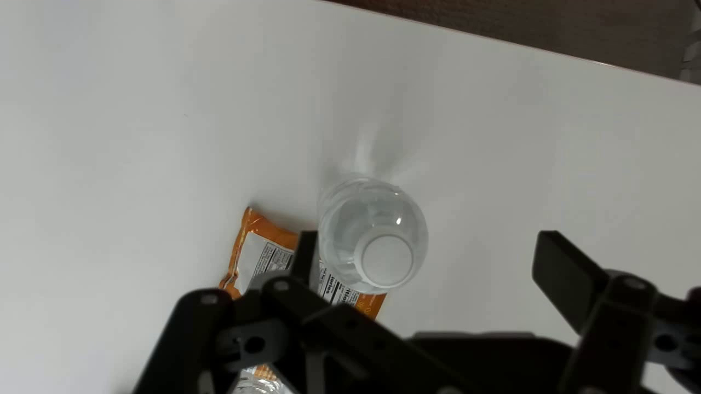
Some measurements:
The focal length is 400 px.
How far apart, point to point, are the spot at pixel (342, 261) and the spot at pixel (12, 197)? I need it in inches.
13
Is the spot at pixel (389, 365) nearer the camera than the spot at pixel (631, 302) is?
Yes
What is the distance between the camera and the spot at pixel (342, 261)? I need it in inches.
8
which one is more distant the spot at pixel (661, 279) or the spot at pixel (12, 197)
spot at pixel (661, 279)
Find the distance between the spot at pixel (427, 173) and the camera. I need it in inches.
15
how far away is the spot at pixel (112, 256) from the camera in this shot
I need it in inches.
14
